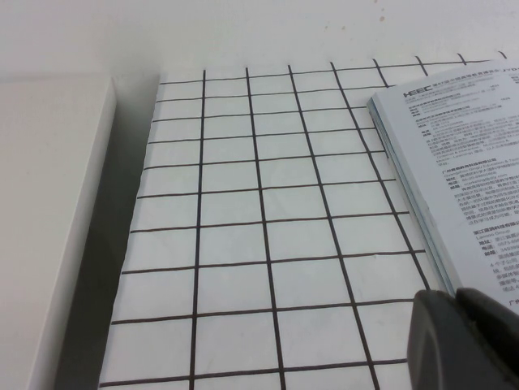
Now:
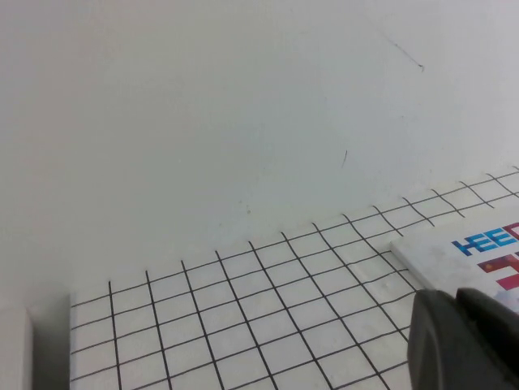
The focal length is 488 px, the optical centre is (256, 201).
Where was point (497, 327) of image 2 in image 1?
on the gripper
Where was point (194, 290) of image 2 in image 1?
[296, 92]
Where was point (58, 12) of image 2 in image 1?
out of view
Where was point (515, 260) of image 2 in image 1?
out of view
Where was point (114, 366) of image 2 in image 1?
[195, 140]
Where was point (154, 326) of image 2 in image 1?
[245, 114]
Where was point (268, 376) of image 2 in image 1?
[373, 180]
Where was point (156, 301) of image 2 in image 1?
[251, 94]
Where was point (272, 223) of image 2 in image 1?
[404, 41]
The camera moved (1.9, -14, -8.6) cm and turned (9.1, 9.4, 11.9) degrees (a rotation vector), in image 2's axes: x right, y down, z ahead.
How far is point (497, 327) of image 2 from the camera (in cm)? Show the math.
In image 1: it moves with the camera, so can't triangulate
Depth by eye ≈ 9.1 cm
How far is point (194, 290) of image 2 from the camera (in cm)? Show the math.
In image 1: (296, 92)
Lens distortion: small
Corrected for the turn = (296, 92) rotated by (-9.1, -9.4, -11.9) degrees = (201, 173)
Shift in y = 173 - 290 = -117 px
Pixels from centre = 173 - 201 = -28 px
Depth = (focal length · move down - pixels from centre · move ahead) / shift = (488 · (-14) - (-28) · (-8.6)) / (-117) = (-6832 - 240.8) / (-117) = -7072.8 / (-117) = 60.5 cm
